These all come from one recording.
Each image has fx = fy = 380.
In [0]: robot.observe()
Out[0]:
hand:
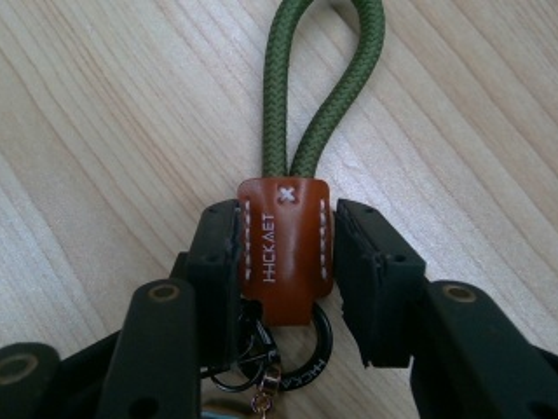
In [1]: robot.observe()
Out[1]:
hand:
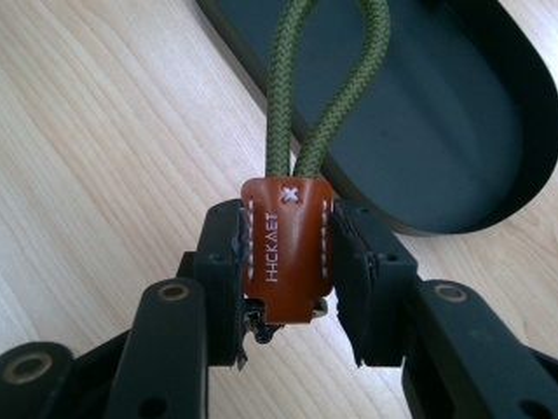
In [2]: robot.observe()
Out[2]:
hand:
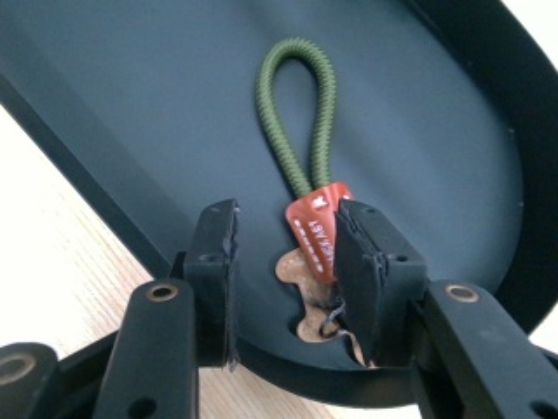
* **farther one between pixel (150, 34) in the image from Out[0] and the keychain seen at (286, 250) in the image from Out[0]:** pixel (150, 34) in the image from Out[0]
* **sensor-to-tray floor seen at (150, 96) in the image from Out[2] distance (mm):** 154
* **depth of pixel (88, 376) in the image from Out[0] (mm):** 62
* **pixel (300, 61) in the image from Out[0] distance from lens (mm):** 117
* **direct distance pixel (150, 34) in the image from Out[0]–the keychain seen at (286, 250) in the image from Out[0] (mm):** 83
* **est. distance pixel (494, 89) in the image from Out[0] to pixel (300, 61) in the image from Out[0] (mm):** 60
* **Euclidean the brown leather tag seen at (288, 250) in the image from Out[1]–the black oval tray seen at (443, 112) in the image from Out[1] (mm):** 215
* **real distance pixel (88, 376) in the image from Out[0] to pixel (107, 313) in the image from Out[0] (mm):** 48
